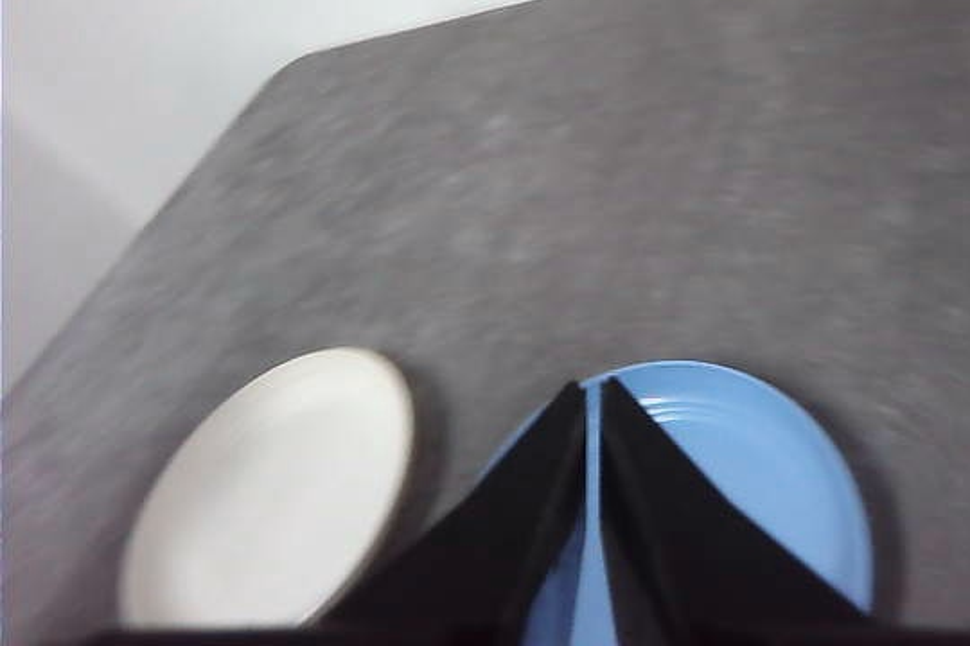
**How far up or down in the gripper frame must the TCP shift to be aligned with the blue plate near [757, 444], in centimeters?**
17 centimetres down relative to the gripper axis.

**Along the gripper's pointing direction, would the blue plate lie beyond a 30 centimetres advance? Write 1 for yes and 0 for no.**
0

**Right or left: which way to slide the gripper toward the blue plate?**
That's right.

